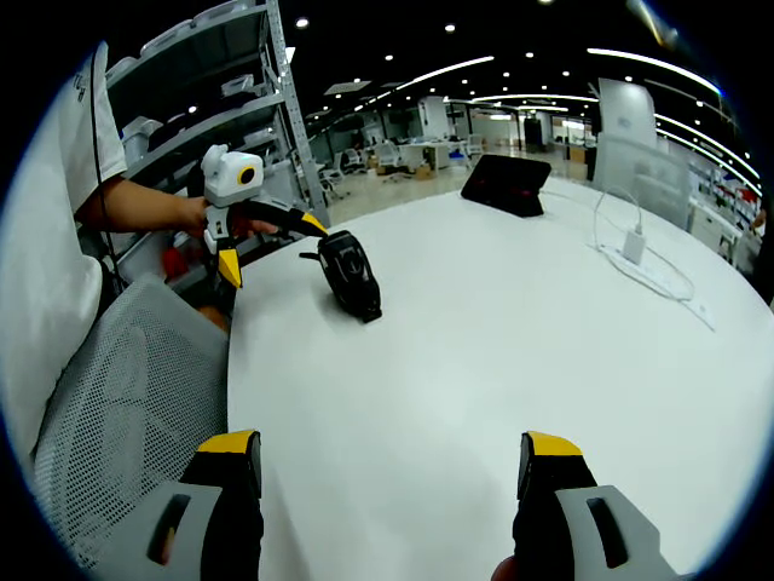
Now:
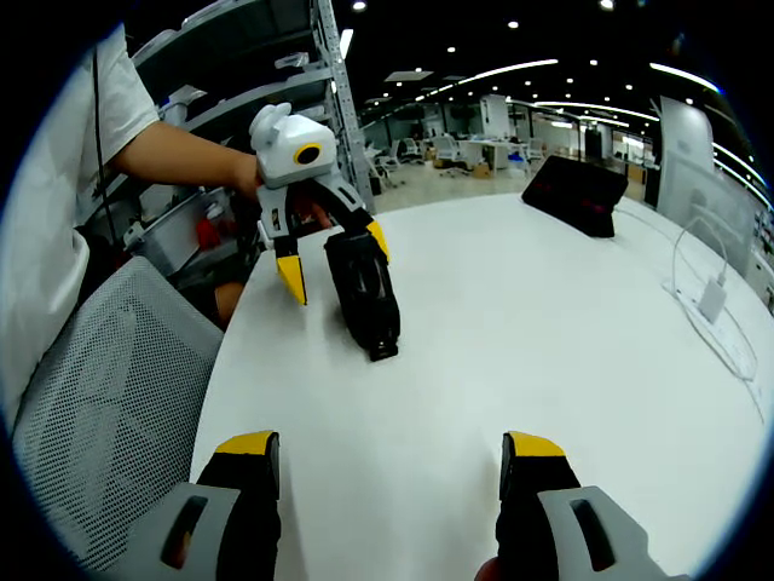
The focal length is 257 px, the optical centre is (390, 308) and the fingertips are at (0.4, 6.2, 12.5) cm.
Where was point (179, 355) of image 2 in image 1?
[192, 358]
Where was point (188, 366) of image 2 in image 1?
[202, 367]
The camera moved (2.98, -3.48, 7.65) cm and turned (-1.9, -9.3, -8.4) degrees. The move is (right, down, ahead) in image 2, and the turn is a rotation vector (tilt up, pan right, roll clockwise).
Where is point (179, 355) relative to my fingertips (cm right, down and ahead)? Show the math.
Same point in image 1: (192, 358)
Lens distortion: too large to triangulate
Estimated depth ≈ 21.6 cm
Right of the camera ≈ -24.1 cm
Down from the camera ≈ 5.4 cm
Offset = (right, down, depth) - fingertips = (-24.1, 5.4, 21.6) - (0.4, 6.2, 12.5) = (-24.5, -0.8, 9.1) cm
If I closed now, would that point be between the fingertips? no
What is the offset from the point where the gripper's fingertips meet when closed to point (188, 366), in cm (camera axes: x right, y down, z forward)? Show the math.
Same point in image 1: (202, 367)
Lens distortion: too large to triangulate
Estimated depth ≈ 22.0 cm
Right of the camera ≈ -23.1 cm
Down from the camera ≈ 6.6 cm
Offset = (right, down, depth) - fingertips = (-23.1, 6.6, 22.0) - (0.4, 6.2, 12.5) = (-23.5, 0.4, 9.5) cm
If I closed now, would that point be between the fingertips? no
